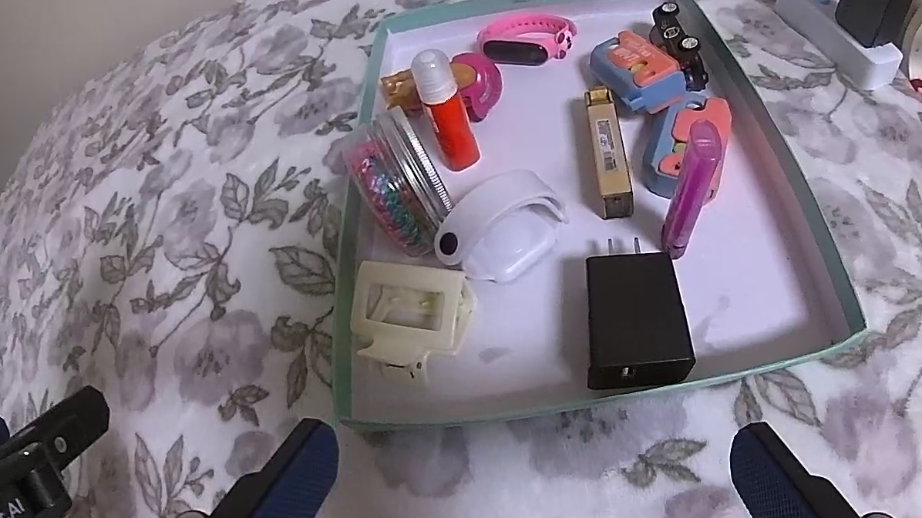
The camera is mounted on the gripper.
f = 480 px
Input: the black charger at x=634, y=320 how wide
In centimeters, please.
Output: It's about 4.0 centimeters across.
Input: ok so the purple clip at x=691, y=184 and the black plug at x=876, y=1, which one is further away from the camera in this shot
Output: Farther: the black plug
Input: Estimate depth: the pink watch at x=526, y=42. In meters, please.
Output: 0.288 meters or so.
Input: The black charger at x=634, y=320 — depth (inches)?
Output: That's 7.3 inches.
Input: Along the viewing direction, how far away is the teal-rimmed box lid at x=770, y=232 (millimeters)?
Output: Roughly 227 millimeters from the viewpoint.
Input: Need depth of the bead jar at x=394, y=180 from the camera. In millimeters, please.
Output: Its depth is about 194 millimeters.
